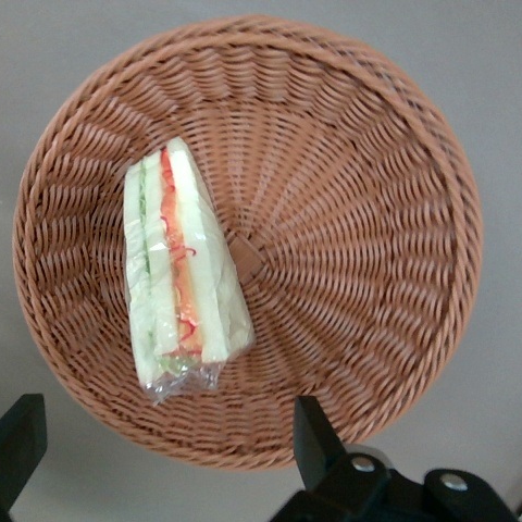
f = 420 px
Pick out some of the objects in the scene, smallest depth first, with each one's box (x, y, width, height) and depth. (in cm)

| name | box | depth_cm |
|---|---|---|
| wrapped sandwich | [124, 138, 129, 264] | 20.9 |
| brown wicker basket | [14, 16, 468, 453] | 28.4 |

